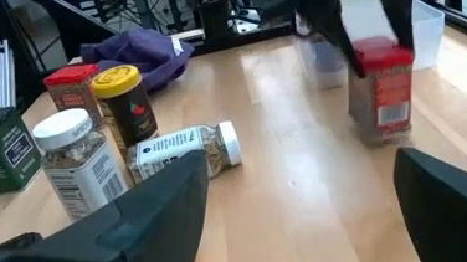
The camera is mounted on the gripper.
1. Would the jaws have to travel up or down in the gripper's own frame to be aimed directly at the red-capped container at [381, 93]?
down
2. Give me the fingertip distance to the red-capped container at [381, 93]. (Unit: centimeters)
28.5 cm
